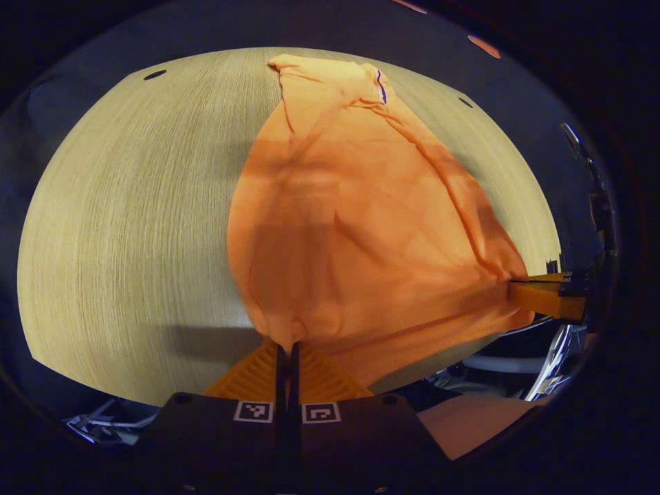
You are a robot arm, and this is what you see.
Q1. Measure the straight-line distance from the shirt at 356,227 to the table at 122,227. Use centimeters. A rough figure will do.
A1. ~22cm.

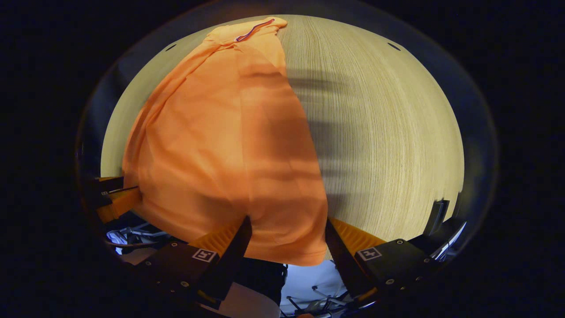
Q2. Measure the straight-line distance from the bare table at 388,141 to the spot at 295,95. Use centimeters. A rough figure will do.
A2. ~12cm.

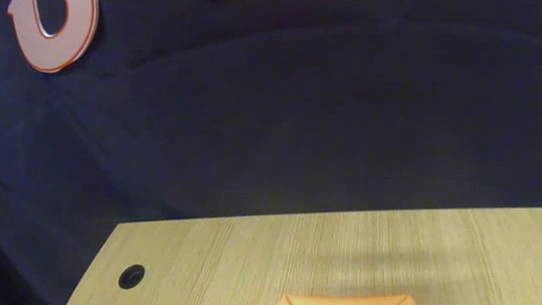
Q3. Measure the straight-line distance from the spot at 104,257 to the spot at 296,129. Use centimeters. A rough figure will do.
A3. ~43cm.

